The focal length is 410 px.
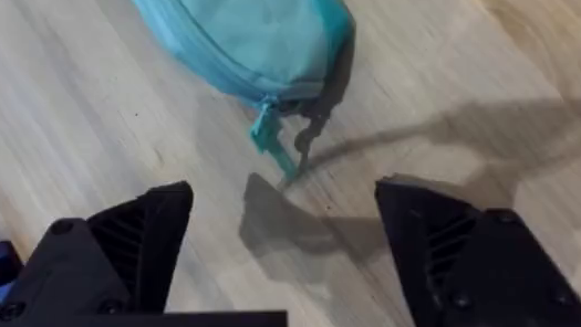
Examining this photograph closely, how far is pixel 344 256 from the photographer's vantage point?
0.797 feet

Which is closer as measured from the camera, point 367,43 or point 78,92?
point 367,43

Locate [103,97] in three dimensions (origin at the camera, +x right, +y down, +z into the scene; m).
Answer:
(-0.141, -0.050, 0.301)

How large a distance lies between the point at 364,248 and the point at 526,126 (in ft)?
0.345

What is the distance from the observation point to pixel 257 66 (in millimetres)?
174

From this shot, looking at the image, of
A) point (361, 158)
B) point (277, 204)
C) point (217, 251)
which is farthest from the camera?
point (217, 251)

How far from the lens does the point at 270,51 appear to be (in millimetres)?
178

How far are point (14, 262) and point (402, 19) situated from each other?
38.4cm

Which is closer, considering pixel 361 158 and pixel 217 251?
pixel 361 158

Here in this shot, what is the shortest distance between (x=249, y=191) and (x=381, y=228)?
8.6 centimetres

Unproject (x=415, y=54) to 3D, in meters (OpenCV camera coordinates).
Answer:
(0.065, -0.057, 0.212)

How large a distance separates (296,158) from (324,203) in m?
0.032

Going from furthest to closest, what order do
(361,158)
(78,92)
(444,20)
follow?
(78,92) → (361,158) → (444,20)

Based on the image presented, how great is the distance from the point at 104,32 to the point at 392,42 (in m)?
0.208

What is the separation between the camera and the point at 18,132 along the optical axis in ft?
1.132

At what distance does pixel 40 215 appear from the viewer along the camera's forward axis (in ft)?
1.144

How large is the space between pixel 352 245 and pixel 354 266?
0.013 metres

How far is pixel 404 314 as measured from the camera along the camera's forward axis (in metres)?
0.233

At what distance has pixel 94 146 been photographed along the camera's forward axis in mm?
312

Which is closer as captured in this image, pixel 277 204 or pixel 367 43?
pixel 367 43

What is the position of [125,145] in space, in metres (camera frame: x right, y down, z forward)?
(-0.123, -0.014, 0.299)

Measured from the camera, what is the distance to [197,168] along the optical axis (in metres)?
0.277

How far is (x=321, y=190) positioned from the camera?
243 mm
